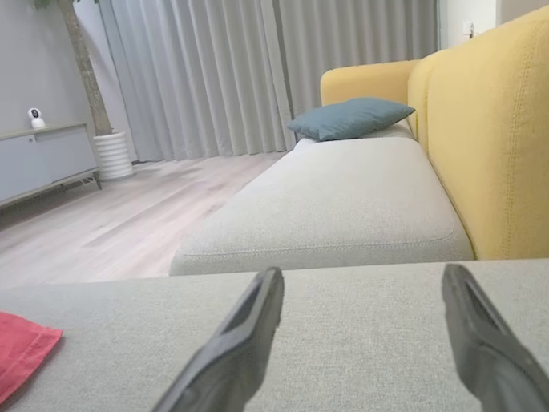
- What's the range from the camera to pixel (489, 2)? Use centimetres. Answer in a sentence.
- The camera is separated from pixel (489, 2) by 166.5cm.
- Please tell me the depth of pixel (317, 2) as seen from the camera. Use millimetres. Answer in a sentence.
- The estimated depth of pixel (317, 2) from the camera is 3563mm.
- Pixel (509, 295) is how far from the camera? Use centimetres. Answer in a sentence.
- The depth of pixel (509, 295) is 35.7cm.
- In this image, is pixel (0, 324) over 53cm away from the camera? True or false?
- False.
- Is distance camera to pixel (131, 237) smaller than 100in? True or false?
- True.
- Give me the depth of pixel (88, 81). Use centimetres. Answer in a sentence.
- Pixel (88, 81) appears at a camera distance of 352.5cm.
